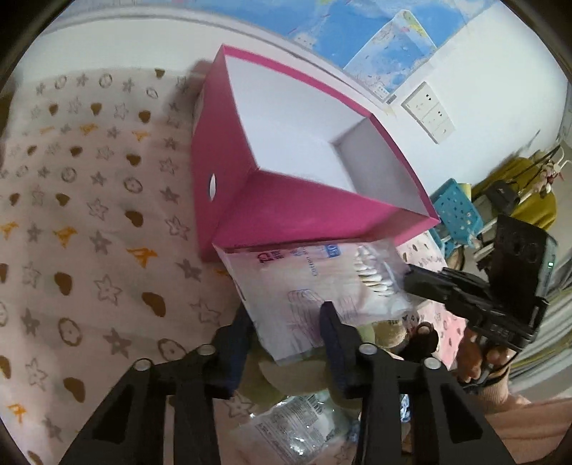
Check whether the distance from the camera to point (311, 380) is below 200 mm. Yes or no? yes
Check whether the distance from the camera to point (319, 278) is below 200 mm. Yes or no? yes
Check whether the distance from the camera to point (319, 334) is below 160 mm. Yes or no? yes
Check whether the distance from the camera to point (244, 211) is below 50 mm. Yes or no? no
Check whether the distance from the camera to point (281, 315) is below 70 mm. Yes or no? no
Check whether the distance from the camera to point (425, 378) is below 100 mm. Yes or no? yes
